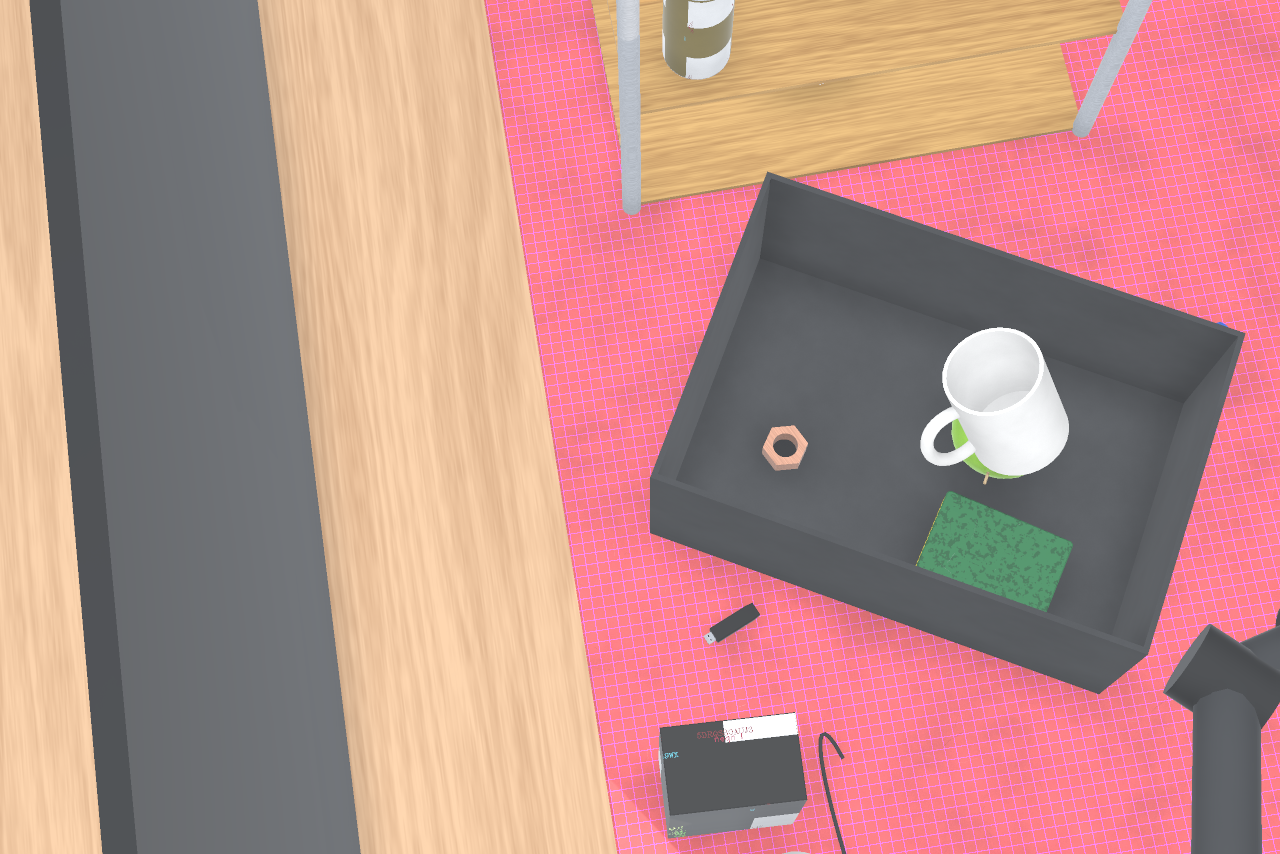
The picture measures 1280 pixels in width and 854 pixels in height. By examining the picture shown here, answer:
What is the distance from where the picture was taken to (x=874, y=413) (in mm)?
1723

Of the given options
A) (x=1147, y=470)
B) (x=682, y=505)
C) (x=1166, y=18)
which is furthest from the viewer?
(x=1166, y=18)

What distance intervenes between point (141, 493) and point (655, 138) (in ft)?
2.010

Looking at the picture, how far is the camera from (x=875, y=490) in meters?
1.704

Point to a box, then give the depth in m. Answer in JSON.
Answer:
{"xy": [731, 774], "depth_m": 1.481}

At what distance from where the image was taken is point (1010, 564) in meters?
1.657

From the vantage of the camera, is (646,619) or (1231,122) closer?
(646,619)

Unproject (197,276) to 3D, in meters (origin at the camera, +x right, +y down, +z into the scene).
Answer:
(-0.372, -0.126, 1.753)

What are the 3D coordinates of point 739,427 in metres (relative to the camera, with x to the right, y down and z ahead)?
(0.082, 0.000, 1.720)

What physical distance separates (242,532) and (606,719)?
36.6 centimetres

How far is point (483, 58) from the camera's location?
2.529 meters

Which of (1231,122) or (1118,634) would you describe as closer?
(1118,634)

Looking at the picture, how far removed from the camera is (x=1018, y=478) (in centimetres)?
170.6

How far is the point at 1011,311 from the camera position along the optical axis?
1.675 m

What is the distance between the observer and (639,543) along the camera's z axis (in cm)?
169.5

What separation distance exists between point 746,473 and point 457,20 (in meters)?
1.039

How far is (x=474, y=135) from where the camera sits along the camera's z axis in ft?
8.202

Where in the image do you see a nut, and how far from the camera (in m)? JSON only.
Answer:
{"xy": [787, 435], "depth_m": 1.706}

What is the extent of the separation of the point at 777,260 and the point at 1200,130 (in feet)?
1.273
